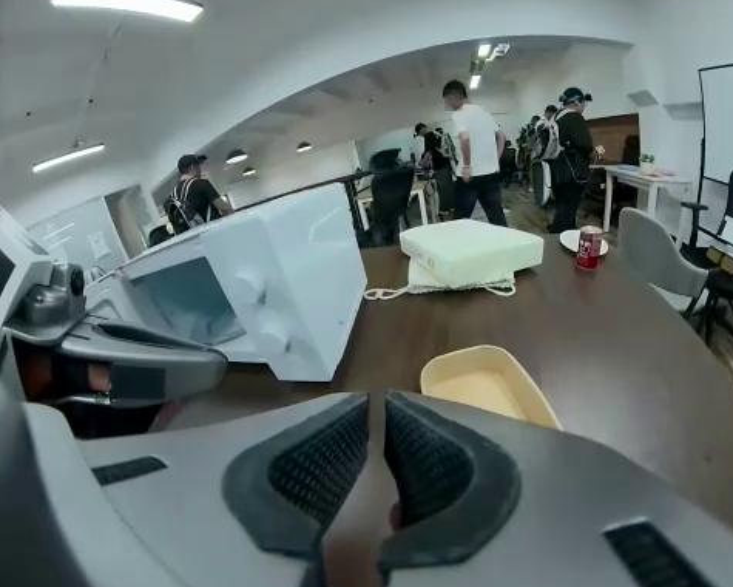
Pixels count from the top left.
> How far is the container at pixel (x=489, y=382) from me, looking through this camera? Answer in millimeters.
About 262 mm
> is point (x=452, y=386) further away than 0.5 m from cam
No
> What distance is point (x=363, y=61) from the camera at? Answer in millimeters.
About 1780 mm
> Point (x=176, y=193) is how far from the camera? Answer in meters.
About 1.408 m
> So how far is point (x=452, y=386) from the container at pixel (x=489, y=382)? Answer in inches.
About 1.9 in
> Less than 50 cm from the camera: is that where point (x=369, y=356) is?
Yes
